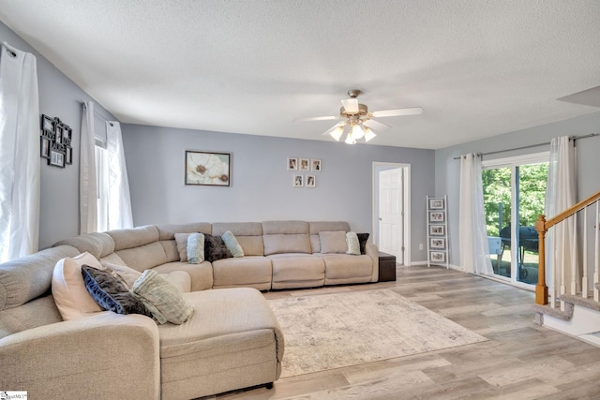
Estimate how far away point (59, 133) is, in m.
2.328
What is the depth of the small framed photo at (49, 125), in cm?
215.4
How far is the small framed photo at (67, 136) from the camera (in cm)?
245.3
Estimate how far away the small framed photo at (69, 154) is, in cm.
249.2
